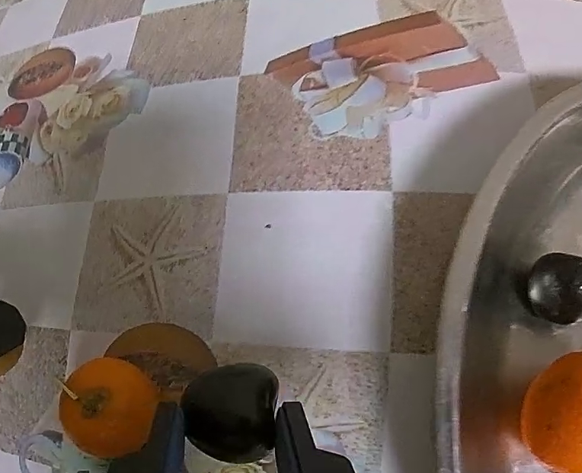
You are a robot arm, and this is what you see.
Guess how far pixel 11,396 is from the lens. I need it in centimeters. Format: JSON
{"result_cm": 18.0}

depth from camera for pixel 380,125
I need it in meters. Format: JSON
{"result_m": 0.192}

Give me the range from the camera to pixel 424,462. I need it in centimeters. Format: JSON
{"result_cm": 14.3}

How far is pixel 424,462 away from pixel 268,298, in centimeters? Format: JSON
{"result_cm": 8.4}

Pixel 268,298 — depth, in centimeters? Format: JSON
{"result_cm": 17.5}

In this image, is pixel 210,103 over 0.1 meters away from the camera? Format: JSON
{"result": true}

